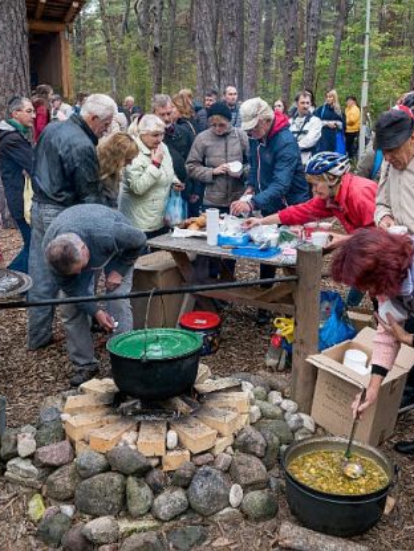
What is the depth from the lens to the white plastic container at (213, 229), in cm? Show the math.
Edge pixels: (212, 208), (213, 245)
Real size parallel to the image plane ≈ 30.7 cm
Size in the image = sqrt((213 - 212)^2 + (245 - 208)^2) = 37 px
Focal length ≈ 600 px
Distance from the camera = focal length * real size / size in the image = 600 * 30.7 / 37 = 497.8 cm
